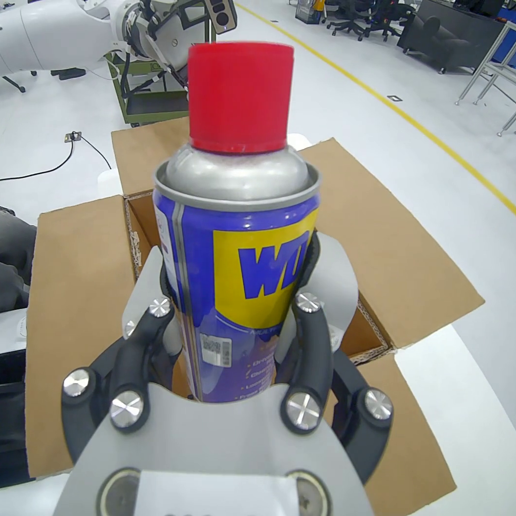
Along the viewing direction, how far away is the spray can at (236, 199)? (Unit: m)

The spray can at (236, 199) sits about 0.070 m away.

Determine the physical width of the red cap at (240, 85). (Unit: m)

About 0.031 m.

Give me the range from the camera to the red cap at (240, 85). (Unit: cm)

Estimated at 6.4 cm.

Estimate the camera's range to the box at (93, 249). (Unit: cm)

Somewhere near 28.6 cm.

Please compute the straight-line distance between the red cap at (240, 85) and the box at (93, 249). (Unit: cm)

Looks like 28.2 cm.

